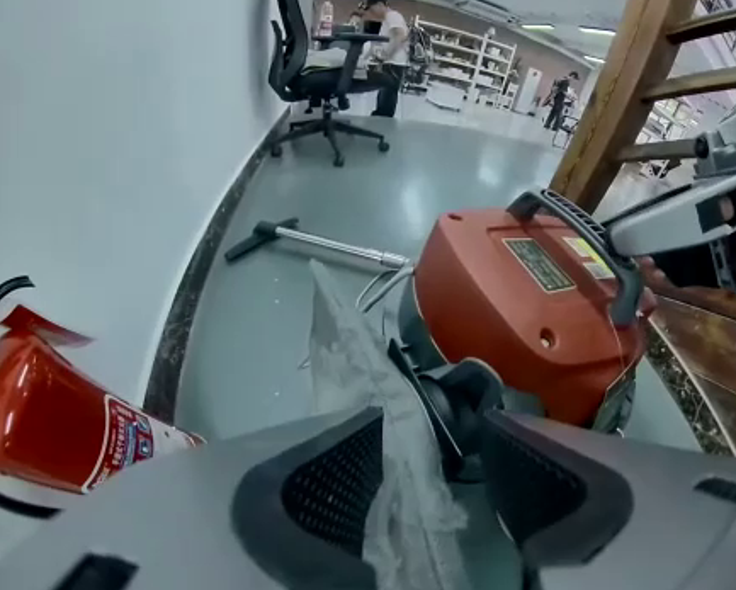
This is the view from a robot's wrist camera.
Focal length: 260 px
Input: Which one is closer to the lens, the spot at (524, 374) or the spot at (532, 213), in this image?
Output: The spot at (524, 374).
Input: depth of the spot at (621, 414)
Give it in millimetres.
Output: 147mm.
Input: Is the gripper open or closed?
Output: Open
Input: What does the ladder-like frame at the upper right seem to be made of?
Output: It seems to be made of wood.
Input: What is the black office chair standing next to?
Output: A white wall
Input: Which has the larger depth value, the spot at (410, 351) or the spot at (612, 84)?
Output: The spot at (612, 84).
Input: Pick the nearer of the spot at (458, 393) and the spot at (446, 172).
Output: The spot at (458, 393).
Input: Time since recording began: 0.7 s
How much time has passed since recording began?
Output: 0.7 s have passed since recording began.
